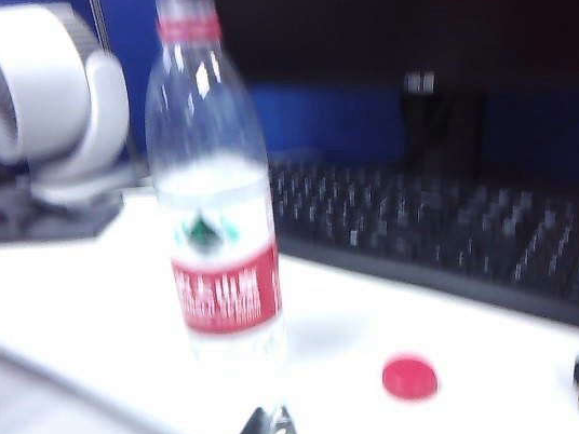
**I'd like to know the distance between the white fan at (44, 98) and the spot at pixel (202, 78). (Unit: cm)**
About 47.4 centimetres.

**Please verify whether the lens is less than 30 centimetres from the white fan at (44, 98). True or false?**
False.

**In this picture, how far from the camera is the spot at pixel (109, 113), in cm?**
About 68.4 centimetres.

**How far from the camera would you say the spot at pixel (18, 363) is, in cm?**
About 36.5 centimetres.

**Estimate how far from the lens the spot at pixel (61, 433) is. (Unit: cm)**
About 30.0 centimetres.

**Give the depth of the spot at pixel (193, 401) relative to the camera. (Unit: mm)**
About 296 millimetres.

